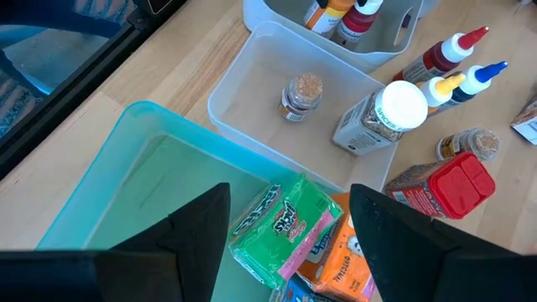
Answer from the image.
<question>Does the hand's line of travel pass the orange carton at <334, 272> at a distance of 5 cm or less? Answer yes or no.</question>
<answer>No.</answer>
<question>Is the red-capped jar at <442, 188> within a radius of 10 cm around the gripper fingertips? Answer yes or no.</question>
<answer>No.</answer>
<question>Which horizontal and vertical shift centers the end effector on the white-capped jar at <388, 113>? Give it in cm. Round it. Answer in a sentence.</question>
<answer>The gripper is lined up with the white-capped jar at <388, 113> once it moves 9 cm right and 0 cm up.</answer>
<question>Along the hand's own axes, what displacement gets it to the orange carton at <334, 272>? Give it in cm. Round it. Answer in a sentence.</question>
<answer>Using the gripper's own axes, the move from the fingertips to the orange carton at <334, 272> is 3 cm right, 8 cm down and 4 cm forward.</answer>
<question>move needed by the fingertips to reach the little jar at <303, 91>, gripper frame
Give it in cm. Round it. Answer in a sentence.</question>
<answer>To land the fingertips on the little jar at <303, 91>, translate the gripper 3 cm right, 1 cm up and 18 cm forward.</answer>
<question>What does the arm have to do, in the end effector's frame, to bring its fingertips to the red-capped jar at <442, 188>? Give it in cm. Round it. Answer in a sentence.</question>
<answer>In the end effector's own frame, reaching the red-capped jar at <442, 188> takes a move of 16 cm right, 7 cm down and 13 cm forward.</answer>
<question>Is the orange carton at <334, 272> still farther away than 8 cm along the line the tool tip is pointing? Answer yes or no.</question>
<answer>No.</answer>
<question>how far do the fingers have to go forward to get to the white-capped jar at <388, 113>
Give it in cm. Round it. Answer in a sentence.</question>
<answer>Along where the gripper points, the separation between its tips and the white-capped jar at <388, 113> is 13 cm.</answer>
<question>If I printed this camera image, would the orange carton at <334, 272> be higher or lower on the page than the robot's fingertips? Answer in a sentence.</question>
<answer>The orange carton at <334, 272> is lower in the camera image.</answer>
